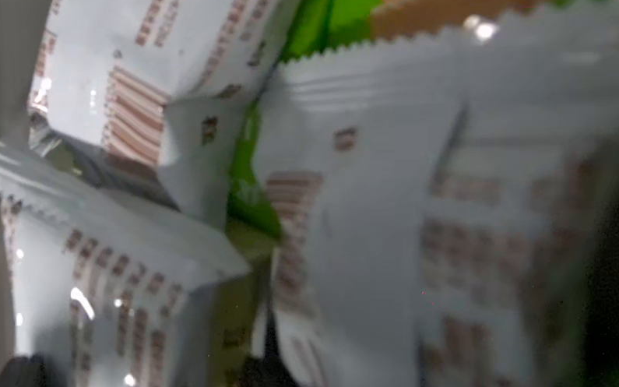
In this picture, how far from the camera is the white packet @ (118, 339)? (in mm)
76 mm
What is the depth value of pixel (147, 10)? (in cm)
7.6 cm
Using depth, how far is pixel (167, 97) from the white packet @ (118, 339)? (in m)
0.034 m
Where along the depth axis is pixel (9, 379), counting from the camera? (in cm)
8.1 cm
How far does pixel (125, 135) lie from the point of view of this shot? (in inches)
3.2 in
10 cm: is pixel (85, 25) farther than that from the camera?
No
